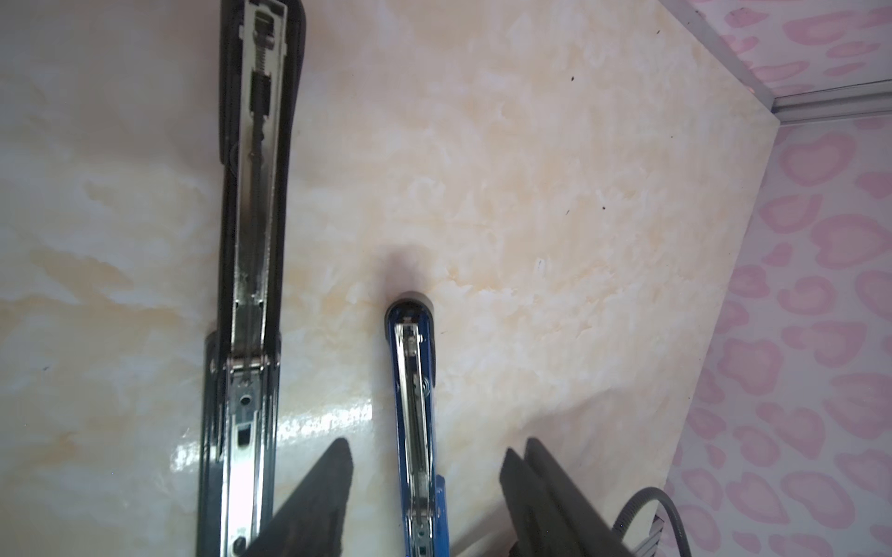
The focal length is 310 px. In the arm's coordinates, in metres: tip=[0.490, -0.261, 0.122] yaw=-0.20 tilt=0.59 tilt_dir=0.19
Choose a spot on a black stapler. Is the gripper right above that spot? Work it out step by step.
Black stapler: pixel (251, 216)
Going straight down, the gripper lands at: (334, 330)
Error right in the picture ≈ -0.035 m
Error up in the picture ≈ 0.063 m
Picture right, in the arm's axes = (cos(yaw), sin(yaw)) = (cos(-0.20), sin(-0.20)) = (0.980, -0.199)
Picture up, in the arm's axes = (-sin(yaw), cos(yaw)) = (0.199, 0.980)
Move = error right × picture right + error up × picture up = -0.035 × (0.980, -0.199) + 0.063 × (0.199, 0.980) = (-0.022, 0.069) m
New position = tip + move = (0.490, -0.261) + (-0.022, 0.069) = (0.468, -0.192) m
Distance to move = √((-0.022)² + 0.069²) = 0.072 m
Lined up (within 0.02 m)? 0.072 ≥ 0.02, so no
